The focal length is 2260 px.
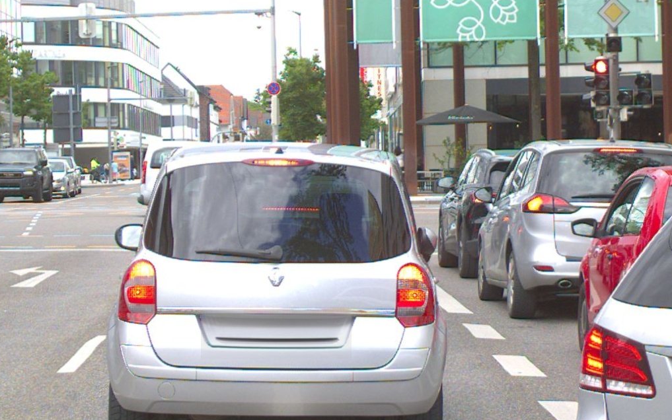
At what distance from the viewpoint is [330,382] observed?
35.0ft

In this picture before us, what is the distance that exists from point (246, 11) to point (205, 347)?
58894mm

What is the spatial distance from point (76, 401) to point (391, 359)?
3409mm

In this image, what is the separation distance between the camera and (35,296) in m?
23.2

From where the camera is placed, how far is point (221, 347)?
1068cm

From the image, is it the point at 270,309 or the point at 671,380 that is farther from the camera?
the point at 270,309

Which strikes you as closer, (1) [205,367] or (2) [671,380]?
(2) [671,380]

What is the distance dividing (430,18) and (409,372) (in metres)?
58.3

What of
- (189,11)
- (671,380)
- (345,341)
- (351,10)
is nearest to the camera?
(671,380)

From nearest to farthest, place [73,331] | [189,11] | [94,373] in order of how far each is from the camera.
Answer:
[94,373] < [73,331] < [189,11]

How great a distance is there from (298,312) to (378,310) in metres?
0.38

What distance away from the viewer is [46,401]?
1351 centimetres

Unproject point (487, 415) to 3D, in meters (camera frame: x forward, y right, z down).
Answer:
(13.22, 0.88, 1.19)

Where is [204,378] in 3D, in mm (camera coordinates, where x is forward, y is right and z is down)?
(10641, -618, 784)

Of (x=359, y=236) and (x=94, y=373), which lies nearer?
(x=359, y=236)

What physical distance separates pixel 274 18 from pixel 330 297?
58949 mm

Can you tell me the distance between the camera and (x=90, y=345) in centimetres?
1745

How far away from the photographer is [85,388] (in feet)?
47.1

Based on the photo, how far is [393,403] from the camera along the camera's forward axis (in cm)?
1072

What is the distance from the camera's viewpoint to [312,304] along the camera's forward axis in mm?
10719

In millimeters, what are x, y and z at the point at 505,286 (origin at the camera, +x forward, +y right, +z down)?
(23476, 1752, 794)

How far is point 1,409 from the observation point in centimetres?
1319

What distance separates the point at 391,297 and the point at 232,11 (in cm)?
5884
